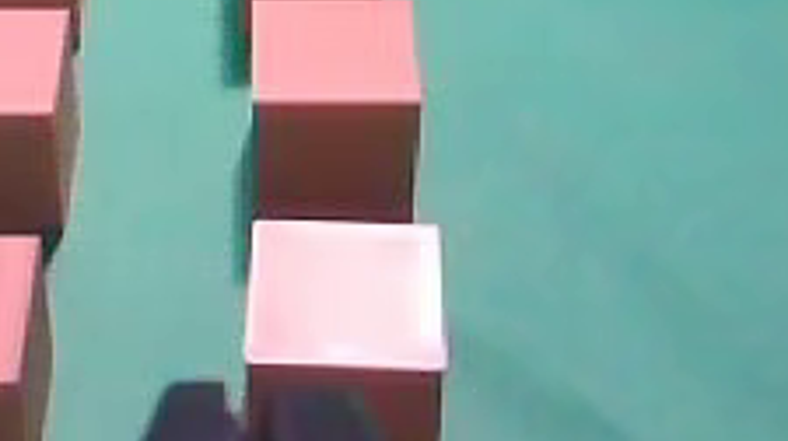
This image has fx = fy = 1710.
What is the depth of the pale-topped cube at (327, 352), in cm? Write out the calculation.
True size: about 3.0 cm
Endpoints: (245, 350), (448, 357)
Apparent size = sqrt((448 - 245)^2 + (357 - 350)^2) = 203 px
Distance = focal length * true size / apparent size = 1710 * 3.0 / 203 = 25.3 cm
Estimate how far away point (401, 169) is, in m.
0.309
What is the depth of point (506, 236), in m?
0.310
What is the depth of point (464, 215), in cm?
31.5
